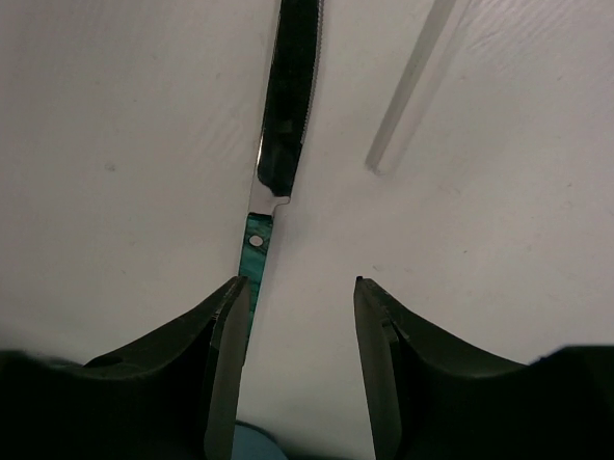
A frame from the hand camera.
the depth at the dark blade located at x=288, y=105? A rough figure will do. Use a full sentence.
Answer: In camera coordinates, the dark blade located at x=288, y=105 has a depth of 153 millimetres.
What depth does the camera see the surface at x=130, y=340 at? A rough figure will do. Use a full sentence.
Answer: Along the camera's viewing axis, the surface at x=130, y=340 is 246 millimetres out.
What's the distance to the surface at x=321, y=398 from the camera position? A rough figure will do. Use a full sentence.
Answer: The surface at x=321, y=398 sits 275 millimetres from the camera.
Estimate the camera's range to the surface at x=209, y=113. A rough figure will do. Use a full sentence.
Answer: The depth of the surface at x=209, y=113 is 157 millimetres.
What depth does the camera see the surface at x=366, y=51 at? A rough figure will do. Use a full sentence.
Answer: From the lens, the surface at x=366, y=51 is about 141 millimetres away.
